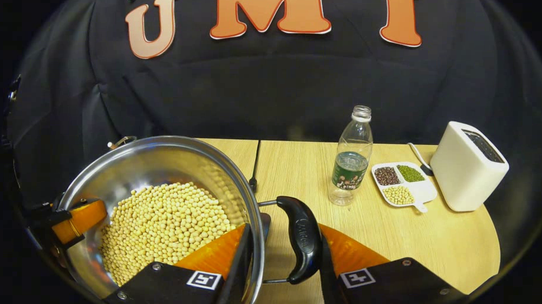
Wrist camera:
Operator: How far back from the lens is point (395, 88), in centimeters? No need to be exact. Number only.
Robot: 48
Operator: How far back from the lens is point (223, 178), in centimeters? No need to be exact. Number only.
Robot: 17
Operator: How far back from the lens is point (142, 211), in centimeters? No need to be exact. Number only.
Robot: 18
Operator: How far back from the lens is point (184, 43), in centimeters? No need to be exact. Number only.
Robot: 46
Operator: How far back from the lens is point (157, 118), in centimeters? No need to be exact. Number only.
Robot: 66
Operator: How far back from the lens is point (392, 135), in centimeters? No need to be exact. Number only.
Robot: 58
